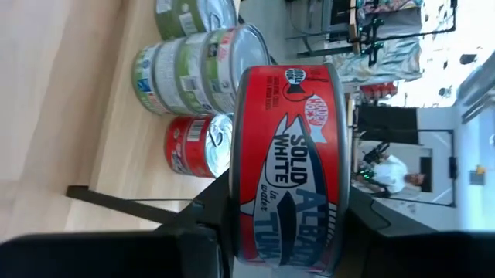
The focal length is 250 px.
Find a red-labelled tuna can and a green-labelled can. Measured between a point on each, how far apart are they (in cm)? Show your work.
Red-labelled tuna can: pixel (289, 177), depth ≈ 7.0 cm
Green-labelled can: pixel (186, 18), depth ≈ 26.8 cm
Offset across the image ≈ 16.0 cm
Depth offset = 26.8 − 7.0 = 19.8 cm
Total distance = √(offset across the image² + depth offset²) = √(16.0² + 19.8²) = 25.5 cm
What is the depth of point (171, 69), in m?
0.234
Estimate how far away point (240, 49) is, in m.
0.216
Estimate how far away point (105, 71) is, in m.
0.287
